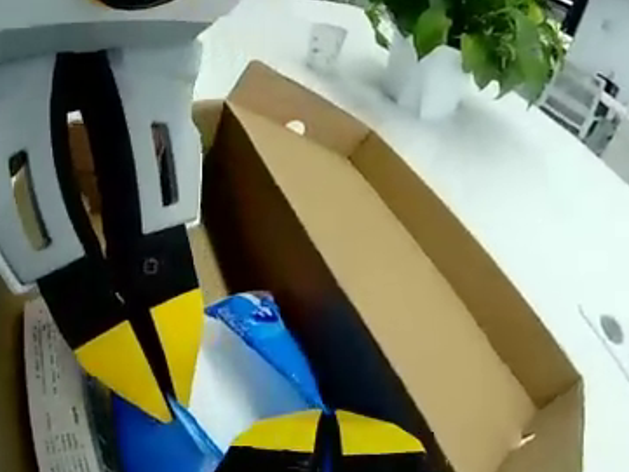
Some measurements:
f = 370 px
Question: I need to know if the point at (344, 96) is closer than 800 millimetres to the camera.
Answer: yes

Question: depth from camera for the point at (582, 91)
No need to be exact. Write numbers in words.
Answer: two thousand two hundred twenty-eight millimetres

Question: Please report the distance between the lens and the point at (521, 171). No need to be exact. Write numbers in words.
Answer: five hundred eight millimetres

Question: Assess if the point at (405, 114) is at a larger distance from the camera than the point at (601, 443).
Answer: yes

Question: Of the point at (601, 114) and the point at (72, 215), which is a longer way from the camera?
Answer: the point at (601, 114)

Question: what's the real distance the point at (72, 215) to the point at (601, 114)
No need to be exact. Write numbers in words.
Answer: three thousand three hundred eighty-four millimetres

